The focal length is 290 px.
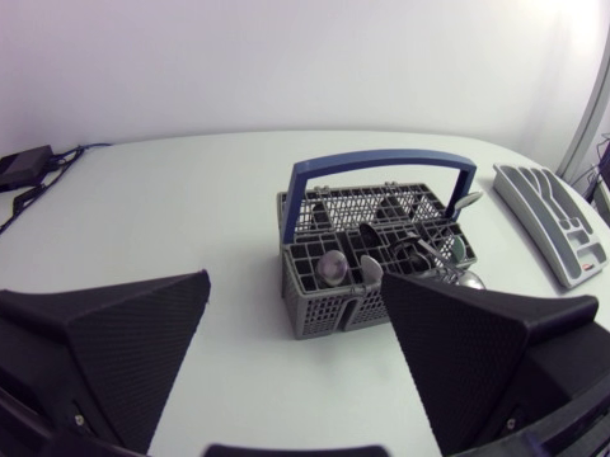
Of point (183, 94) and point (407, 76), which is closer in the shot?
point (183, 94)

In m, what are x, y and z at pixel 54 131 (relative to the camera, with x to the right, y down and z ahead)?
(-0.699, -0.255, 0.539)

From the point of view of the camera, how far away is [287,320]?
1.190ft

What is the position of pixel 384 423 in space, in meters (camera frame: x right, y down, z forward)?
(0.094, 0.230, 0.273)

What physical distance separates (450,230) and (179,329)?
33.2 cm

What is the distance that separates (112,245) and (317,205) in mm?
350

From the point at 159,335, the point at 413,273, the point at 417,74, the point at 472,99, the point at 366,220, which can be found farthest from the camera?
the point at 472,99

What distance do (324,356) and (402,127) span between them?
0.680 metres

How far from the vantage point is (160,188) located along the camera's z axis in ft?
1.697

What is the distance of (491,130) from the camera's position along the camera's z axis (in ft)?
2.712

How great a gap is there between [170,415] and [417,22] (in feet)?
2.920

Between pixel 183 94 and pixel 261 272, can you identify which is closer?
pixel 261 272

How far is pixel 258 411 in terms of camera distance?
276 mm

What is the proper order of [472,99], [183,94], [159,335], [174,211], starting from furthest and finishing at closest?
[472,99] → [183,94] → [174,211] → [159,335]

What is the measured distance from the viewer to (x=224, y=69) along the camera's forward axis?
0.565 meters

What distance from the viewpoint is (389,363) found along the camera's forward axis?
32.7 centimetres

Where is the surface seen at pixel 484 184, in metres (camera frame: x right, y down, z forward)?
(0.457, -0.103, 0.623)

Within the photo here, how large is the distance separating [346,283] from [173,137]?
60.4 centimetres

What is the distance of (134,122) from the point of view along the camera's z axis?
1.979 feet

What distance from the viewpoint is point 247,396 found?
11.32 inches

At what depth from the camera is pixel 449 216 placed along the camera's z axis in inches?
13.18

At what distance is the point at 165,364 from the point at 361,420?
0.294 meters

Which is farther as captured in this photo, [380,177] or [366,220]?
[380,177]
